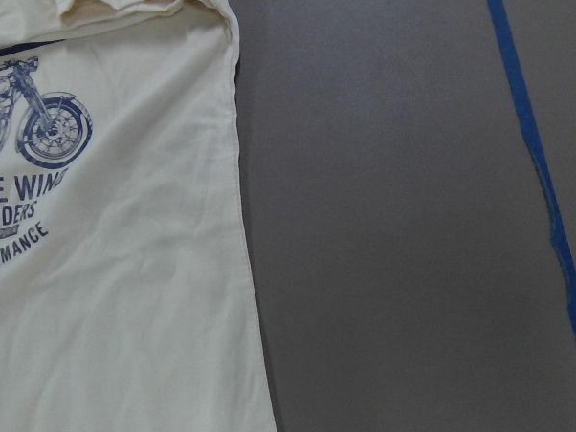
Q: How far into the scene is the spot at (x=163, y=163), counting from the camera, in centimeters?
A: Around 29.2 cm.
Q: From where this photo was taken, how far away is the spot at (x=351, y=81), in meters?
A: 0.291 m.
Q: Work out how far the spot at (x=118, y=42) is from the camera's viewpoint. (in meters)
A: The spot at (x=118, y=42) sits about 0.312 m away.
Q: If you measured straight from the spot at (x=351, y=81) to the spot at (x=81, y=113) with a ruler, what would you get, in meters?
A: My estimate is 0.185 m.
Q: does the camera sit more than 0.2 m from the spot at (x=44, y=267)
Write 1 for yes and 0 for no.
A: 1
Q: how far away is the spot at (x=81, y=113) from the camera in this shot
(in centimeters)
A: Around 30.4 cm.
